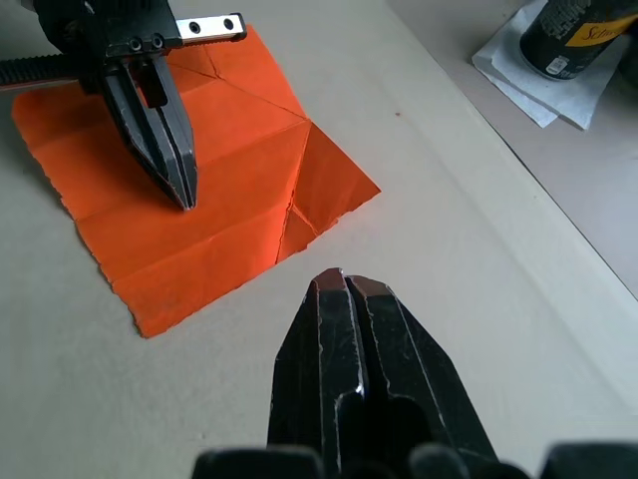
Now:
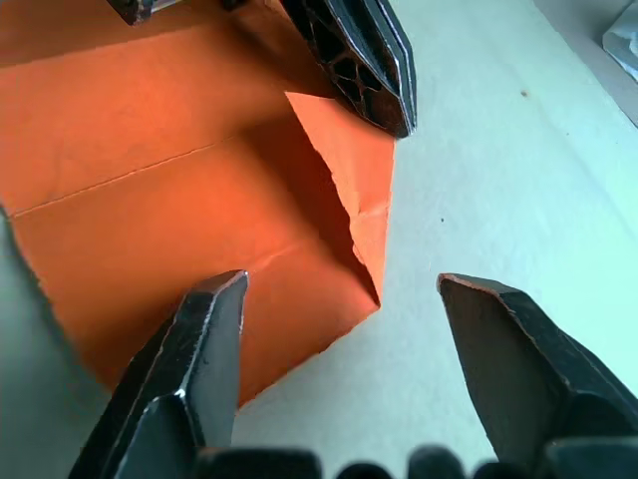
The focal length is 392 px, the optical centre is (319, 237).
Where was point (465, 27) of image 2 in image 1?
[355, 67]
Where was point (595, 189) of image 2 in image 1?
[448, 178]
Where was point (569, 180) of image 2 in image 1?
[427, 174]
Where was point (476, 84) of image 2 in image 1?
[359, 111]
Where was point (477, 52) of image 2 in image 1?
[362, 86]
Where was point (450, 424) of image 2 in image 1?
hidden
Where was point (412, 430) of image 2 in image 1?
hidden
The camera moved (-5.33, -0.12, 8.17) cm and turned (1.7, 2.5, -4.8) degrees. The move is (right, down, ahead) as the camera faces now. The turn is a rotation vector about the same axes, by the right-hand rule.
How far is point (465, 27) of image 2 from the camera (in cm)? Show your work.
In image 1: (355, 67)
Lens distortion: small
Without the rotation = (355, 67) rotated by (-1.7, -2.5, 4.8) degrees = (351, 84)
Shift in x = 351 - 465 = -114 px
Pixels from centre = 351 - 319 = 32 px
Depth = (focal length * move right - pixels from centre * move ahead) / shift = (392 * (-5.33) - 32 * 8.17) / (-114) = (-2089.36 - 261.44) / (-114) = -2350.8 / (-114) = 20.6 cm
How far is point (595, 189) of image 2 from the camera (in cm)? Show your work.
In image 1: (448, 178)
Lens distortion: small
Without the rotation = (448, 178) rotated by (-1.7, -2.5, 4.8) degrees = (433, 201)
Shift in x = 433 - 595 = -162 px
Pixels from centre = 433 - 319 = 114 px
Depth = (focal length * move right - pixels from centre * move ahead) / shift = (392 * (-5.33) - 114 * 8.17) / (-162) = (-2089.36 - 931.38) / (-162) = -3020.74 / (-162) = 18.6 cm
